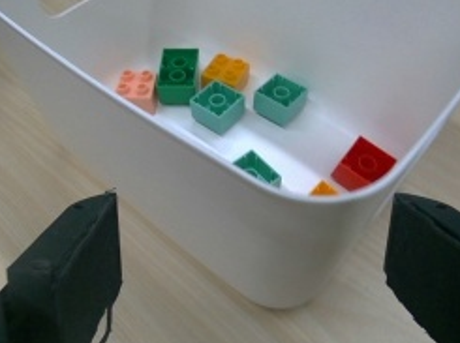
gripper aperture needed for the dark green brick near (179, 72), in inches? 1.3 inches
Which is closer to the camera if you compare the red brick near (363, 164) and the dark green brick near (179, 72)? the red brick
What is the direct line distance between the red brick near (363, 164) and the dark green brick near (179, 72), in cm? 16.5 centimetres
